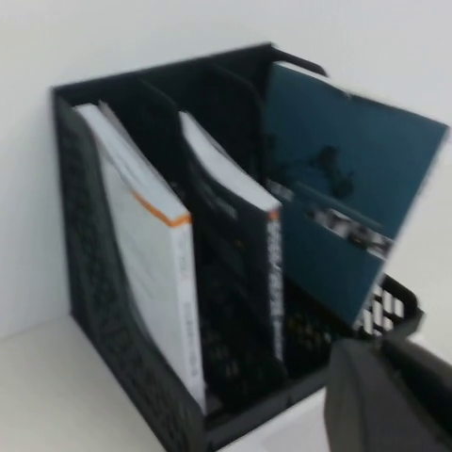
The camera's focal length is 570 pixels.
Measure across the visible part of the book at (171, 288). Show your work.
Real span ≈ 23.0 cm
Edge pixels: (123, 127), (205, 400)
Span in pixels = √((205 - 123)² + (400 - 127)²) = 285 px
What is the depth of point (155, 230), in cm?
39.5
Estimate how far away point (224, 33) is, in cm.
58.4
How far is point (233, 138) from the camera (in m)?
0.587
